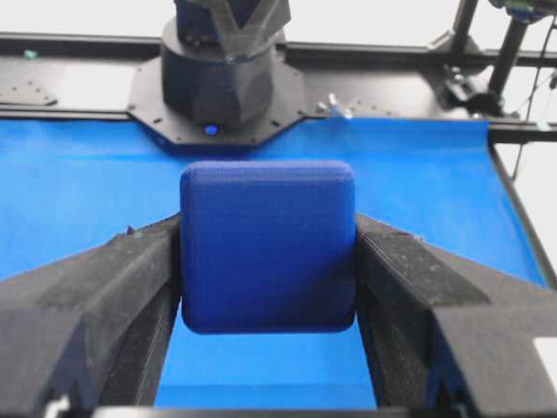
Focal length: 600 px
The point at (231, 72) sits 61.7cm from the camera.
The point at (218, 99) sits 63.6cm from the camera.
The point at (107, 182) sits 61.3cm from the camera.
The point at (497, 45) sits 86.2cm from the camera.
